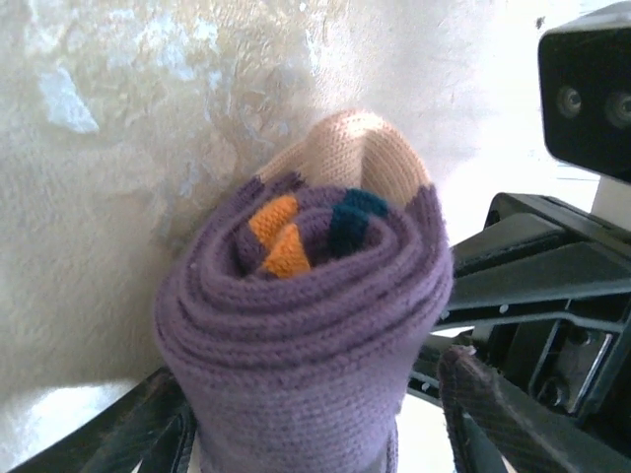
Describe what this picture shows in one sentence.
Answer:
A rolled-up purple knitted item, likely a pair of socks, with orange, teal and beige parts sits on a worn, pale surface beside black gripper parts.
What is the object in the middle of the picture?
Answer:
Rolled-up purple knitted fabric, likely socks
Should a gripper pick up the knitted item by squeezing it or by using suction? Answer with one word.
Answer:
Squeezing
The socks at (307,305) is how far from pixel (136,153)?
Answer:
Around 1.9 inches
